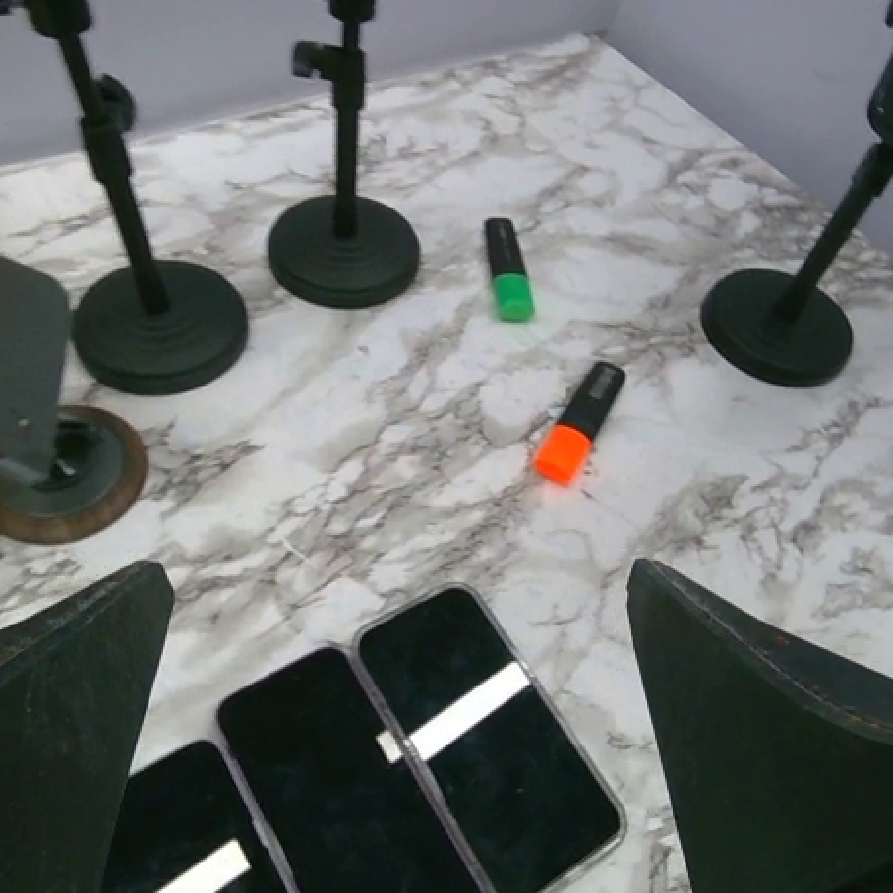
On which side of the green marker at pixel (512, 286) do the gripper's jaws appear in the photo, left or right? Left.
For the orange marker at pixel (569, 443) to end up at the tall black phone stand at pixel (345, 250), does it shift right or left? Left.
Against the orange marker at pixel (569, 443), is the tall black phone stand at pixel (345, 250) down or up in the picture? Up.
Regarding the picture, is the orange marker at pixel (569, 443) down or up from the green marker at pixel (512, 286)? Down.
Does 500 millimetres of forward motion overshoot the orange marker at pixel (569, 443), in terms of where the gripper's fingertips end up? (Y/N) Y.
